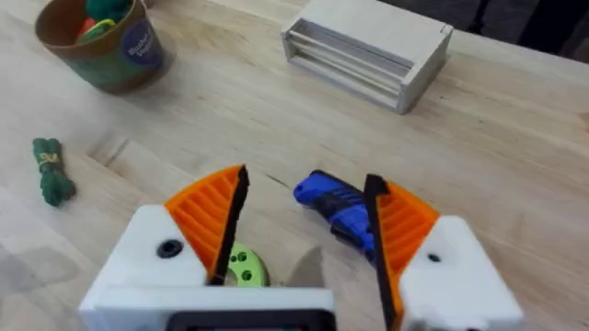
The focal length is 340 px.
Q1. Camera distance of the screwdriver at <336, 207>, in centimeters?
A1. 32.8cm

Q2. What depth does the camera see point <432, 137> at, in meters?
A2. 0.393m

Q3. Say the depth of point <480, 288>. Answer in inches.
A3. 4.8in

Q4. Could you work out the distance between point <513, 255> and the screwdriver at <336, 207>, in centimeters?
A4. 17.4cm

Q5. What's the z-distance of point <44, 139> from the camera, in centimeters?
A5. 44.7cm

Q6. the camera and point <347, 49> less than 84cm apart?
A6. yes

